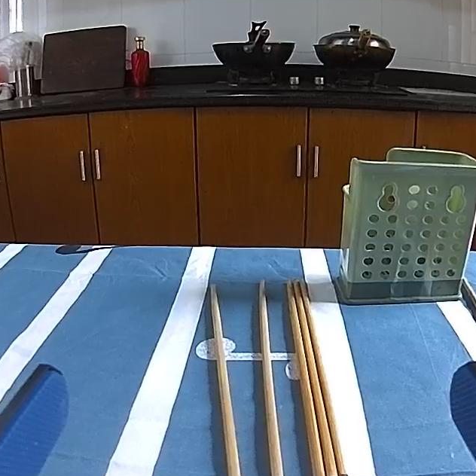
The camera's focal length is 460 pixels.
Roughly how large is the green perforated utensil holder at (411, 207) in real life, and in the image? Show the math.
True size: about 15.4 cm
Edges: (404, 301), (418, 149)
Size in pixels = sqrt((418 - 404)^2 + (301 - 149)^2) = 153 px
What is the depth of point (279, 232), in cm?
162.3
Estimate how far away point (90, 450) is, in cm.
25.4
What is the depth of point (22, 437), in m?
0.084
